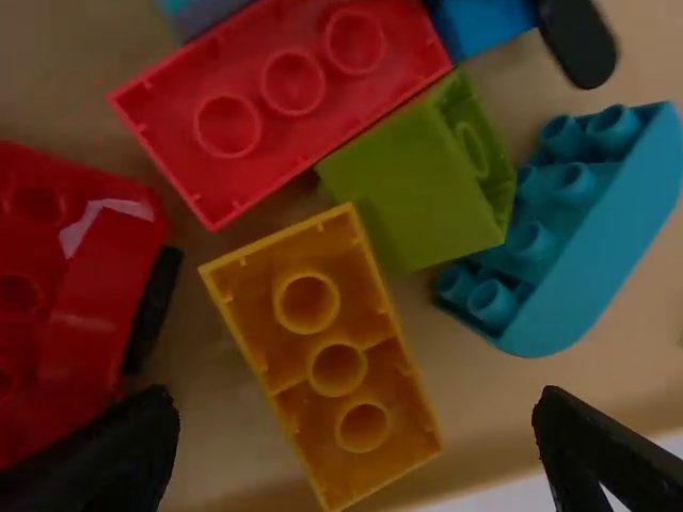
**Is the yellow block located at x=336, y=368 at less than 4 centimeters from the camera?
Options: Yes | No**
No

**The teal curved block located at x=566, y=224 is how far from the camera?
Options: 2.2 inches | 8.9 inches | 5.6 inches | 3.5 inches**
3.5 inches

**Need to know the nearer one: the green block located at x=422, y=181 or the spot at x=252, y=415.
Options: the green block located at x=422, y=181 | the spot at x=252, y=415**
the green block located at x=422, y=181

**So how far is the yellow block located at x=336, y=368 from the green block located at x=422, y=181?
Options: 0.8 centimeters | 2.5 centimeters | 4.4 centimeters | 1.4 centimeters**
4.4 centimeters

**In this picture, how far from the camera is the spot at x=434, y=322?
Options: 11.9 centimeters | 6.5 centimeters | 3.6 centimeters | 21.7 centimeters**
11.9 centimeters

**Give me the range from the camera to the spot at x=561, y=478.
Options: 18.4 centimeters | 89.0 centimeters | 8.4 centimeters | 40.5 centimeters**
8.4 centimeters

